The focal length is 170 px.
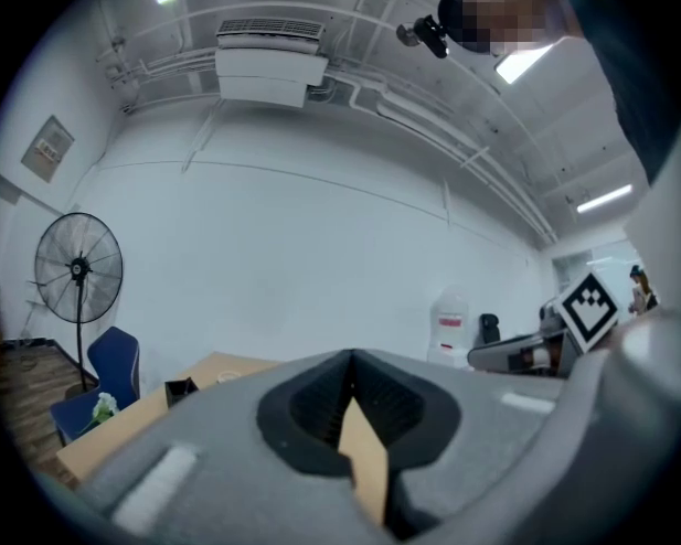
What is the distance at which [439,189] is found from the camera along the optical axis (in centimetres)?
173.9

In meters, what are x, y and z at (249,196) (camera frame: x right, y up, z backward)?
(-0.704, 0.583, -1.134)

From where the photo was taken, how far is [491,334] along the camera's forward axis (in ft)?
4.670

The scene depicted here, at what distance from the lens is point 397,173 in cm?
158.4

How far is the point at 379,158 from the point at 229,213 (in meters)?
1.561

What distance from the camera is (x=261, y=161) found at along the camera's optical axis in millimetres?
1201

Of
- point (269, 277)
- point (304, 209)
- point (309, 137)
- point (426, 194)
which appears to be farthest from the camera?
point (426, 194)

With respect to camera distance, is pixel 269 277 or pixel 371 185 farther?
pixel 371 185

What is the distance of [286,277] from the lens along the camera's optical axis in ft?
3.660

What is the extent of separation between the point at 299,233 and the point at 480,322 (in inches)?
84.95

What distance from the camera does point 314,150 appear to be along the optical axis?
1363 millimetres

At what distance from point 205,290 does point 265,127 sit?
1.635 m

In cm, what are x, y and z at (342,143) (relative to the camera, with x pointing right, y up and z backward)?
(1.6, 134.1, -146.9)

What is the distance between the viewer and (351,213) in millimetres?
1332

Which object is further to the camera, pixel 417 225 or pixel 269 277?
pixel 417 225

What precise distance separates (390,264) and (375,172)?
0.954m

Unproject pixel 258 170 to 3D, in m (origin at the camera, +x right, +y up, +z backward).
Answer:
(-0.690, 0.853, -1.184)

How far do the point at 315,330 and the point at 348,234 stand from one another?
0.763 meters

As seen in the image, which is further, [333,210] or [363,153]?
[363,153]

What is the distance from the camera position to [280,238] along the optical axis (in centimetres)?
114.8

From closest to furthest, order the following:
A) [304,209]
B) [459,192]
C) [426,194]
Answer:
[304,209]
[426,194]
[459,192]

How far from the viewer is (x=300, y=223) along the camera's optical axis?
1.205 m

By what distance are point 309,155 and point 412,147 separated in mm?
1423
